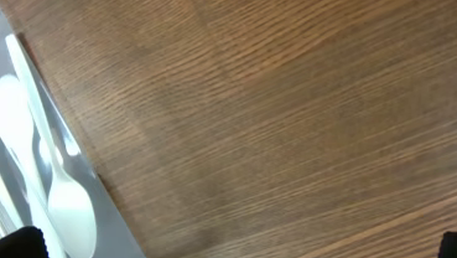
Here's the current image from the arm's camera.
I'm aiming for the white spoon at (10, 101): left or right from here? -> Looks like left.
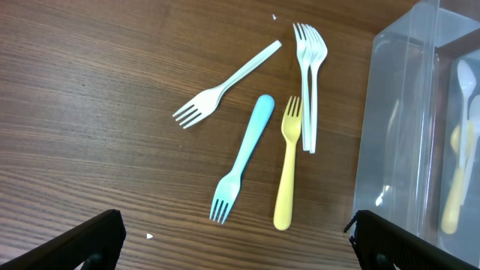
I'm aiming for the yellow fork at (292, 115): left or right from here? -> Looks like right.
